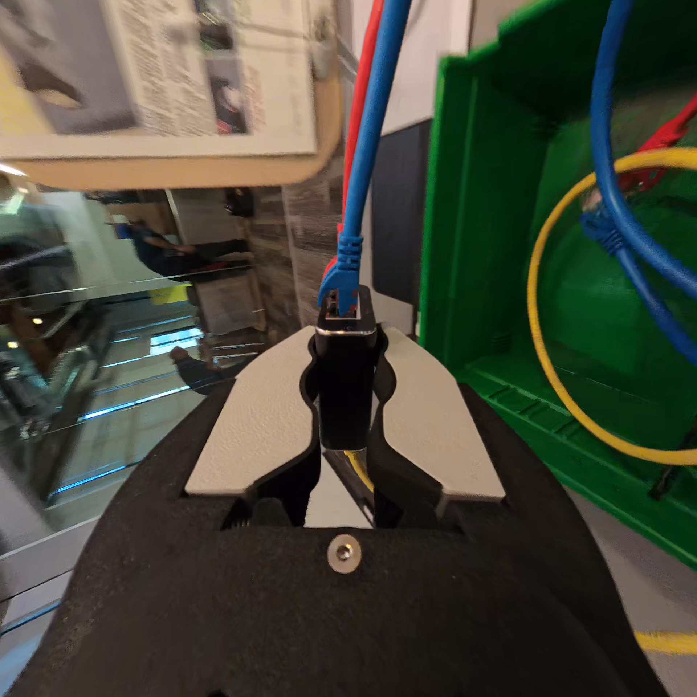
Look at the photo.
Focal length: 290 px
**Depth reading at the spot at pixel (647, 240)? (in inches)**
4.2 inches

**Depth reading at the spot at pixel (259, 5)? (in inches)**
6.8 inches

**Depth reading at the spot at pixel (158, 477)? (in inches)**
2.5 inches

**Depth reading at the spot at pixel (482, 123)? (in inches)**
7.1 inches

**Depth reading at the spot at pixel (456, 211)? (in inches)**
7.8 inches

**Depth reading at the spot at pixel (676, 673)? (in inches)**
9.0 inches

**What distance separates the spot at pixel (396, 520) from the camera? (in inches)**
10.0 inches

